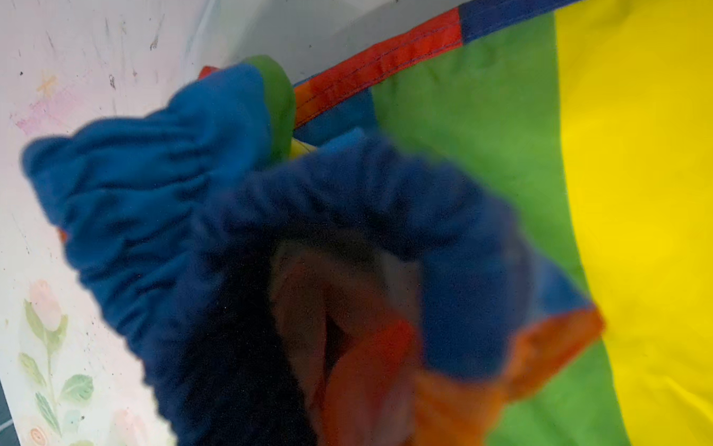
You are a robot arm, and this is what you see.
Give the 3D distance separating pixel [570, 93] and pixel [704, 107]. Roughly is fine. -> about 4cm
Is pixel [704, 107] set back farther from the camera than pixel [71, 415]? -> no
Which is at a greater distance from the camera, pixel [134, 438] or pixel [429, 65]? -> pixel [134, 438]
